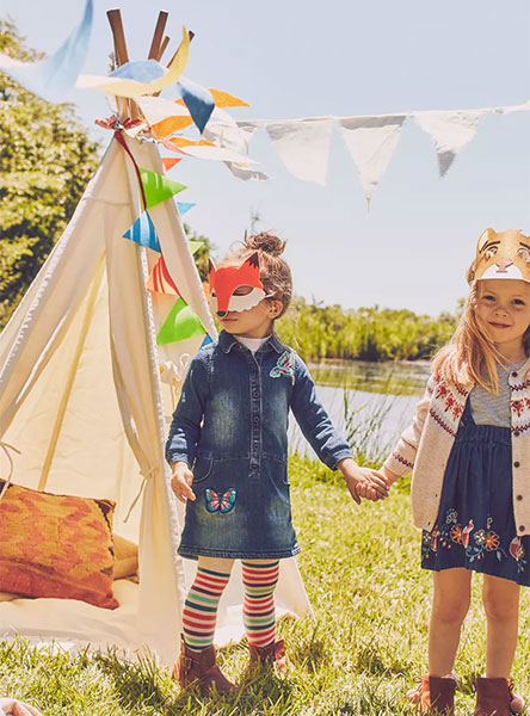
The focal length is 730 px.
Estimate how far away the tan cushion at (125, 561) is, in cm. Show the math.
Edges: (116, 535), (117, 580)
Real size: about 22.1 cm
Apparent size = sqrt((117 - 116)^2 + (580 - 535)^2) = 45 px
Distance from the camera = focal length * real size / apparent size = 730 * 22.1 / 45 = 358.5 cm
